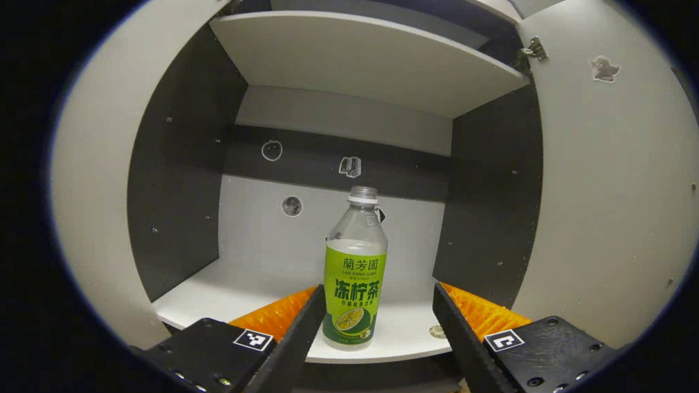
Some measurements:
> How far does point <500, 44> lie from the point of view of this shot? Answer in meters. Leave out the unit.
0.239
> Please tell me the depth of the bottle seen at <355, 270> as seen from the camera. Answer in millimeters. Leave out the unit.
183
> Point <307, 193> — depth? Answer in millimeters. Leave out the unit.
414
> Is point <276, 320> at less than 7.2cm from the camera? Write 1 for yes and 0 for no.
0
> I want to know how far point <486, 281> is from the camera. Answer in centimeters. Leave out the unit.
26.7
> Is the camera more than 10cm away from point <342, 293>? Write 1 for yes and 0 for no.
1
